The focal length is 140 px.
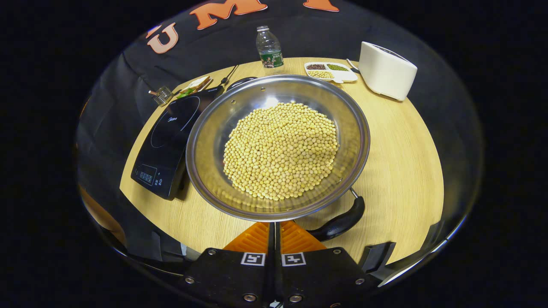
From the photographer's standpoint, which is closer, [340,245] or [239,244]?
[239,244]

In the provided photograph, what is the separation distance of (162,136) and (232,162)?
23.3cm

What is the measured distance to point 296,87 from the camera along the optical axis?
19.4 centimetres

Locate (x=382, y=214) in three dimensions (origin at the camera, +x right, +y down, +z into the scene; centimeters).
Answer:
(16.6, 10.1, 14.2)

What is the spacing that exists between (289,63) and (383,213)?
602 mm

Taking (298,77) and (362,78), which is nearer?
(298,77)

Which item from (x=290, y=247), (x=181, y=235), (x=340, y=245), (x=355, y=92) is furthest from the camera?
(x=355, y=92)

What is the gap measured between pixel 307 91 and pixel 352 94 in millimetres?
175

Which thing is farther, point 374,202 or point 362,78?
point 362,78

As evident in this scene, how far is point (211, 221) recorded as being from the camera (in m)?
0.193

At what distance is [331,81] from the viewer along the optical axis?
309mm

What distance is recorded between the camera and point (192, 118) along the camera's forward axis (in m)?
0.258

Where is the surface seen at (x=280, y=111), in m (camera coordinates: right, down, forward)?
(0.010, -0.084, 0.214)

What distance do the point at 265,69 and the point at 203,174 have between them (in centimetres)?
34.7

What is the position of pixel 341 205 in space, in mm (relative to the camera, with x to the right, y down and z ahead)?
(95, 80, 167)

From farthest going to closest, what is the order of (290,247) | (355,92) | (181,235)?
(355,92)
(181,235)
(290,247)

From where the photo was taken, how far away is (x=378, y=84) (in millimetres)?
224

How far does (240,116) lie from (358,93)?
0.302 meters

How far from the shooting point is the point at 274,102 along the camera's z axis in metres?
0.219

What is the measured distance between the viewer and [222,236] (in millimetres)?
177

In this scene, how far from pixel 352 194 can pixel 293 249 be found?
13.8cm

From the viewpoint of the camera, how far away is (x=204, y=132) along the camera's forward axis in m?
0.189

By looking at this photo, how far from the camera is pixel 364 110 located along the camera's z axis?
24.3 cm
